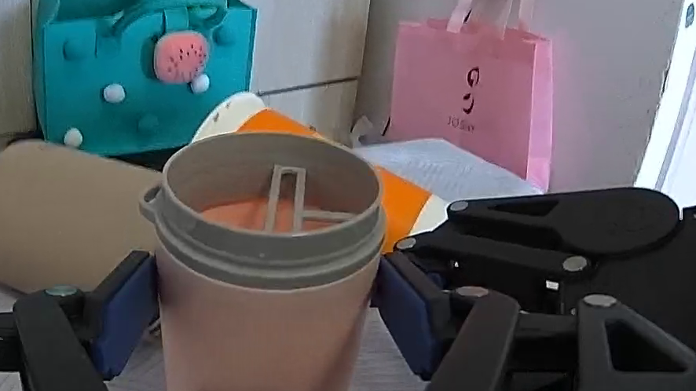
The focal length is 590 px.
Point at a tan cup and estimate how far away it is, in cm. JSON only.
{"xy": [269, 309], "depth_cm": 12.5}
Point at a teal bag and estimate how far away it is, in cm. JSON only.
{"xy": [117, 54], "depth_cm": 70.2}
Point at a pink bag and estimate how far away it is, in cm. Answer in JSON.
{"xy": [470, 79], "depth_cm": 93.0}
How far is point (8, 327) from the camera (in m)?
0.094
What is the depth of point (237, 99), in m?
0.334
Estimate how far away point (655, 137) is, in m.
0.725
